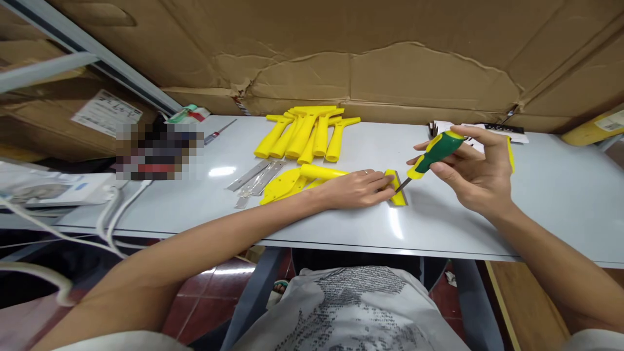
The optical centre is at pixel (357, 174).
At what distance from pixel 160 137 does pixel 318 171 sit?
515mm

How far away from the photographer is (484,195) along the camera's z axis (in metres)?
0.172

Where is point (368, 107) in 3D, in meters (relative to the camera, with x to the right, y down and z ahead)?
(0.028, -0.221, 0.391)

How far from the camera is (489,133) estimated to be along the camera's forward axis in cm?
14.8

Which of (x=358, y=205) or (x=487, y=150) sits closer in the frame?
(x=487, y=150)

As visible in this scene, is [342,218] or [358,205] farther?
[342,218]

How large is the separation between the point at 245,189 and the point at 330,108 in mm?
297

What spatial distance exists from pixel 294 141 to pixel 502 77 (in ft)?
1.469

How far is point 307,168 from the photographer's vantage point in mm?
268

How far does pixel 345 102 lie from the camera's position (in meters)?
0.380

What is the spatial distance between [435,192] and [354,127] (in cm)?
31.2

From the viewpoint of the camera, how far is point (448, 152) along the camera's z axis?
172 millimetres

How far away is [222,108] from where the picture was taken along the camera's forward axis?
0.416 m

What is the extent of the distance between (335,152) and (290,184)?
4.79 inches

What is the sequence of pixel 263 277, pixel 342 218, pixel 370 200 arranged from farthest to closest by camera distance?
pixel 263 277, pixel 342 218, pixel 370 200

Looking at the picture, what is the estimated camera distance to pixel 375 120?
42.1 centimetres

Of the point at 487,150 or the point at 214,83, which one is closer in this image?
the point at 487,150

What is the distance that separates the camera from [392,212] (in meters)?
0.275

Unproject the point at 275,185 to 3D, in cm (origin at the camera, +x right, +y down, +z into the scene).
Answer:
(-15.8, 2.9, 30.2)

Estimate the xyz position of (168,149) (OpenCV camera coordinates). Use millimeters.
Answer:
(-412, -71, 342)

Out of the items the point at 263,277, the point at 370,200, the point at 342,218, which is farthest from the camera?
the point at 263,277

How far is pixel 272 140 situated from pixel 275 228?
242 millimetres

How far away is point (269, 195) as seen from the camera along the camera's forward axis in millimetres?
289
